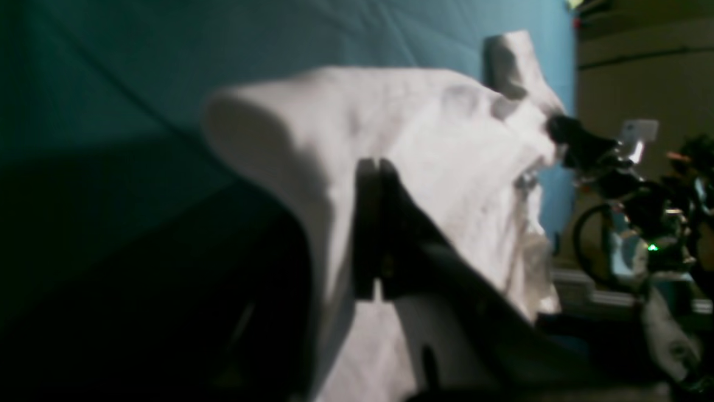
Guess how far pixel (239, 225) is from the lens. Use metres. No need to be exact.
Looks like 0.14 metres.

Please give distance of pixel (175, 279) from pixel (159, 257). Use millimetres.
About 10 millimetres, straight-line.

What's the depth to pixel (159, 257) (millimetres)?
I'd estimate 118 millimetres.

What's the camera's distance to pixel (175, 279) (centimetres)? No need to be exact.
12 centimetres or so.

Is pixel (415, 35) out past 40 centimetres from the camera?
no

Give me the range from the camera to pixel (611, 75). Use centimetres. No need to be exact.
That's 190 centimetres.

